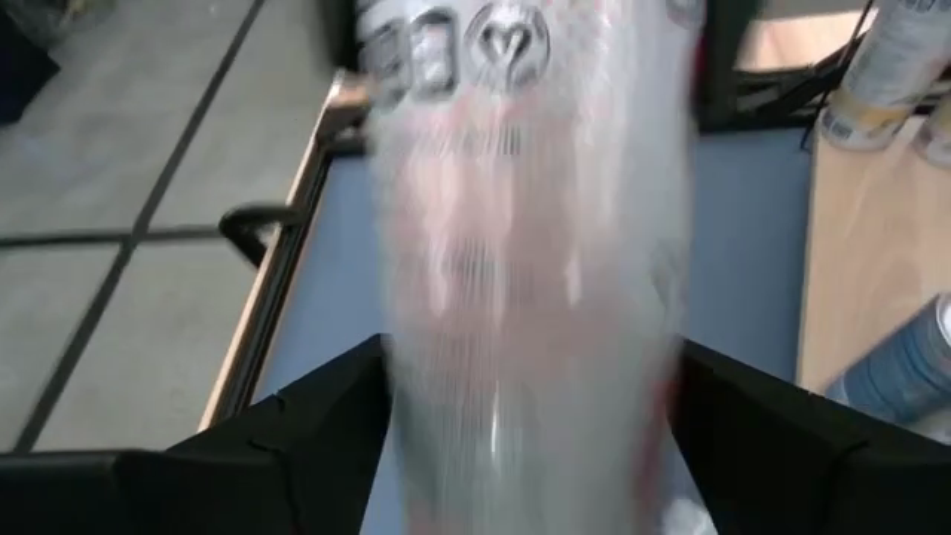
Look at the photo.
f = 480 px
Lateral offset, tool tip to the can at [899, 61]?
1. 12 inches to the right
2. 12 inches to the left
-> 1
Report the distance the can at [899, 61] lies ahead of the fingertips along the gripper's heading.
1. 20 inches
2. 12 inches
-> 2
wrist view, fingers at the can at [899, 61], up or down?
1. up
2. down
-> 1
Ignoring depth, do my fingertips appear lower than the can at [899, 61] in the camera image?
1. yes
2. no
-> 1
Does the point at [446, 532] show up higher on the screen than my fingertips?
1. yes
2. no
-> 2
